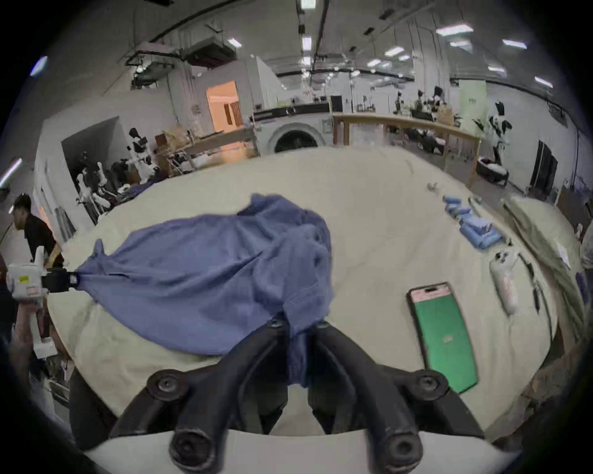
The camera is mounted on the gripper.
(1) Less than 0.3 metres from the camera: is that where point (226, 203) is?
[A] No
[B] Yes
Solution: [A] No
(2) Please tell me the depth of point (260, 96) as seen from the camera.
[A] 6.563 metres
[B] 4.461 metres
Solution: [B] 4.461 metres
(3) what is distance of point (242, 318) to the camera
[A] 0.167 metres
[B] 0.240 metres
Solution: [A] 0.167 metres
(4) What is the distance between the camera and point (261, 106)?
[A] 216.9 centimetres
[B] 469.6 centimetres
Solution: [A] 216.9 centimetres
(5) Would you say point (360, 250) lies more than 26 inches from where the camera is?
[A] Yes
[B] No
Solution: [B] No
